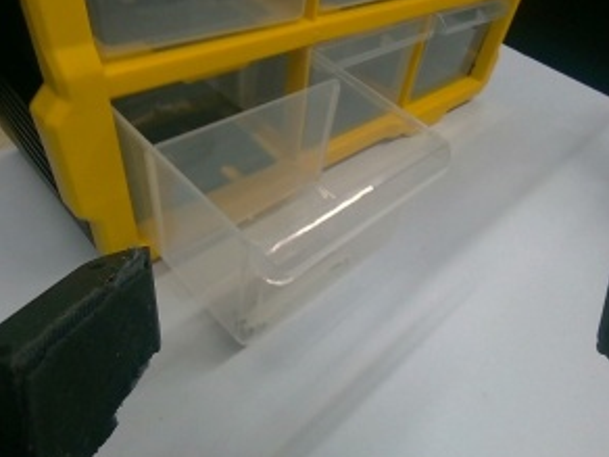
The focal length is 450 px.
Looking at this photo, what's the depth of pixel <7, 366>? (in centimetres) 5.5 centimetres.
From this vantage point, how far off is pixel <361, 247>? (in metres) 0.270 metres.
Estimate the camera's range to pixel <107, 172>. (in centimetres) 20.4 centimetres.
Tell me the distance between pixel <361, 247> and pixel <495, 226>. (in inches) 5.0 inches.
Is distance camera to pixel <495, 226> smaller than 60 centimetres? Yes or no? Yes.
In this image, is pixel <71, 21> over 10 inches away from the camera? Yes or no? No.
